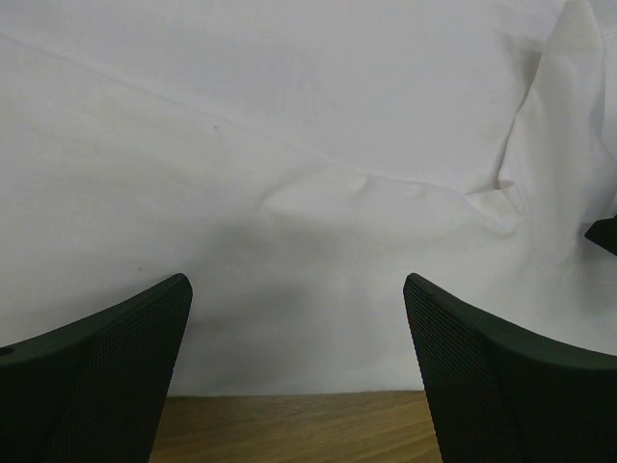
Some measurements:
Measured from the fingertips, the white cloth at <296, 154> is 2.7 inches away.
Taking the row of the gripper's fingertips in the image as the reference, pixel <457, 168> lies above it.
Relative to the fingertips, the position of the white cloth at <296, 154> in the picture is higher.
